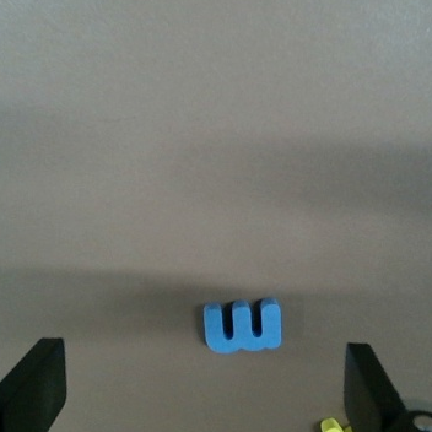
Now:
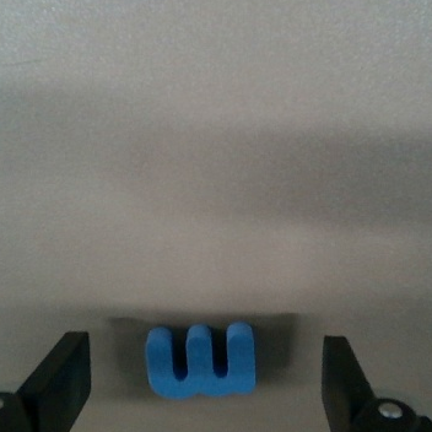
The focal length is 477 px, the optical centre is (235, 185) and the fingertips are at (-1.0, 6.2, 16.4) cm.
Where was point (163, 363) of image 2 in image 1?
[217, 327]
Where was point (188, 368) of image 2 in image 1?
[234, 330]
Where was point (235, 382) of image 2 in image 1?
[267, 339]
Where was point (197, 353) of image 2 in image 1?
[241, 321]
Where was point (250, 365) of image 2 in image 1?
[277, 328]
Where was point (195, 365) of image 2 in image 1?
[239, 328]
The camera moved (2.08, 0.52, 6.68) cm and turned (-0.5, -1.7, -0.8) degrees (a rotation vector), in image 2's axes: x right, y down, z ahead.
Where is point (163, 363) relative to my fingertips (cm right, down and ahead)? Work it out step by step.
Same point in image 1: (217, 327)
Lens distortion: small
With the camera's turn undone = (217, 327) rotated by (0.5, 1.7, 0.8) degrees = (229, 322)
Parallax in x = 229 − 163 = 66 px
Pixels from centre = 229 − 235 = -6 px
Depth = (focal length × move right − pixels from centre × move ahead) ÷ parallax = (477 × 2.08 − (-6) × 6.68) ÷ 66 = (992.16 − (-40.08)) ÷ 66 = 1032.24 ÷ 66 = 15.6 cm
Right of the camera = (x − centre x) × depth ÷ focal length = (163 − 235) × 15.6 ÷ 477 = -2.4 cm
Down from the camera = (y − centre y) × depth ÷ focal length = (363 − 185) × 15.6 ÷ 477 = 5.8 cm
Offset = (right, down, depth) − fingertips = (-2.4, 5.8, 15.6) − (-1.0, 6.2, 16.4) = (-1.4, -0.4, -0.8) cm
If I closed now, would that point be between the fingertips? yes
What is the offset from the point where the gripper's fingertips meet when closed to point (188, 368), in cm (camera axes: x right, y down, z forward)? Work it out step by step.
Same point in image 1: (234, 330)
Lens distortion: small
With the camera's turn undone = (234, 330) rotated by (0.5, 1.7, 0.8) degrees = (246, 326)
Parallax in x = 246 − 188 = 58 px
Pixels from centre = 246 − 235 = 11 px
Depth = (focal length × move right − pixels from centre × move ahead) ÷ parallax = (477 × 2.08 − 11 × 6.68) ÷ 58 = (992.16 − 73.48) ÷ 58 = 918.68 ÷ 58 = 15.8 cm
Right of the camera = (x − centre x) × depth ÷ focal length = (188 − 235) × 15.8 ÷ 477 = -1.6 cm
Down from the camera = (y − centre y) × depth ÷ focal length = (368 − 185) × 15.8 ÷ 477 = 6.1 cm
Offset = (right, down, depth) − fingertips = (-1.6, 6.1, 15.8) − (-1.0, 6.2, 16.4) = (-0.6, -0.1, -0.6) cm
If I closed now, would that point be between the fingertips? yes
